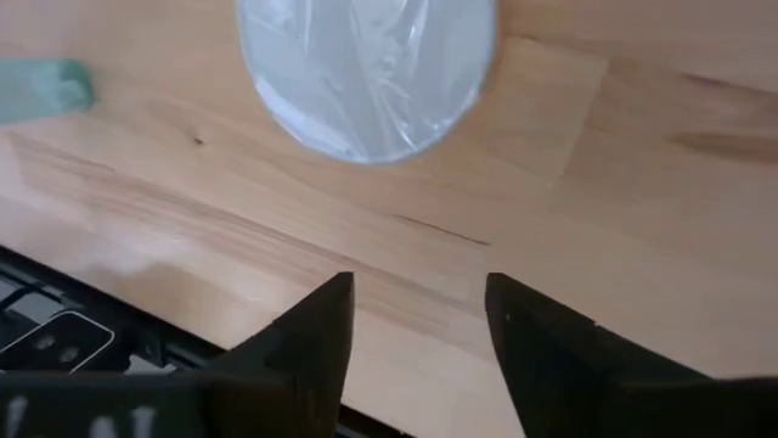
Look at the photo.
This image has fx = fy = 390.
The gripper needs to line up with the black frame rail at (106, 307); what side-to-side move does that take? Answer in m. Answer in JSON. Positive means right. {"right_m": -0.183}
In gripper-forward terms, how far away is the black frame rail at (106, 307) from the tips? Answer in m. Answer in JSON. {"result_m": 0.110}
